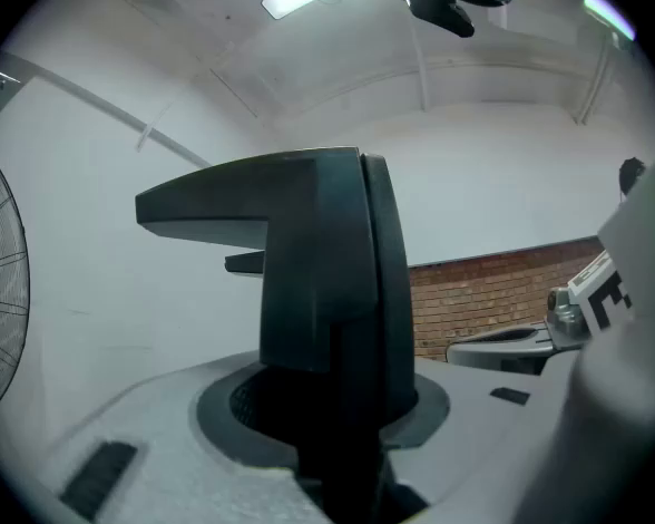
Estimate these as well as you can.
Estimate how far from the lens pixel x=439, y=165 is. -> Measured from the camera, pixel x=439, y=165 is 121.9 centimeters away.
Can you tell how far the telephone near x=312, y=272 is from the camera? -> In this image, the depth of the telephone near x=312, y=272 is roughly 7.1 centimeters.
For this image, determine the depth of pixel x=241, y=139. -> Pixel x=241, y=139 lies at roughly 126.1 centimeters from the camera.
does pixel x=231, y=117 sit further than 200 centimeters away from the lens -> nope
